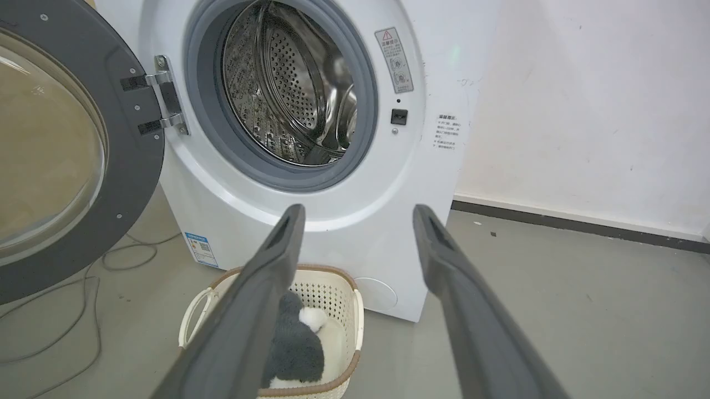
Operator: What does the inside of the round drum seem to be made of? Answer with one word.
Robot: Metal
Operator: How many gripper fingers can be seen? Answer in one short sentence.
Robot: There are two gripper fingers in view.
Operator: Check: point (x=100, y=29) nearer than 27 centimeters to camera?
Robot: no
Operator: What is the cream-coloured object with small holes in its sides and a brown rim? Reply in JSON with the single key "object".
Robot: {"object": "basket"}
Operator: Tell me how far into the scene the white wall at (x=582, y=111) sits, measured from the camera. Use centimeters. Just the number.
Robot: 73.3
